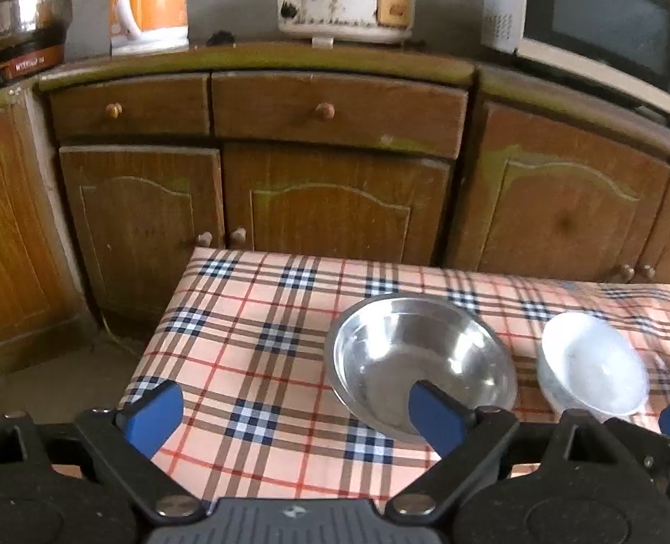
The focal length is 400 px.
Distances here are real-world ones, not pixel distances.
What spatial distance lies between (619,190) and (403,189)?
0.375 m

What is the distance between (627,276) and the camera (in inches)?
23.57

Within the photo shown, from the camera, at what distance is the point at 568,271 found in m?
0.635

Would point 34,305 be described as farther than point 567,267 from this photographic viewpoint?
Yes

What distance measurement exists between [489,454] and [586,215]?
0.646 m

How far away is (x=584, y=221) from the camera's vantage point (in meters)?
0.581

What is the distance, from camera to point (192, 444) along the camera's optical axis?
0.289 m

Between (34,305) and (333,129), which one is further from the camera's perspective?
(34,305)

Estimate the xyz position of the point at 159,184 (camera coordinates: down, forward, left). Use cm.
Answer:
(-15.9, 65.6, 30.7)

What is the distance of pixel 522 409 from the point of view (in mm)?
347

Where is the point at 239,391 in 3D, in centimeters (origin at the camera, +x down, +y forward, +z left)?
(10.6, 34.2, 8.4)

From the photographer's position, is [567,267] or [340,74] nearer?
[340,74]

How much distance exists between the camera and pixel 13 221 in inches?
25.10

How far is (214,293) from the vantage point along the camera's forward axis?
0.443 m

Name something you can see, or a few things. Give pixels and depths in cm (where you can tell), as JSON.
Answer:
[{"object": "checked table", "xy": [256, 336], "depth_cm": 39.9}, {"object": "microwave", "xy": [607, 24]}, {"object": "steel bowl", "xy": [423, 358], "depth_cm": 37.7}]

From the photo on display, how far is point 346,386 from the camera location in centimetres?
31.3

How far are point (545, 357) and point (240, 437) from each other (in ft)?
0.894

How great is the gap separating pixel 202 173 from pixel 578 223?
634 millimetres
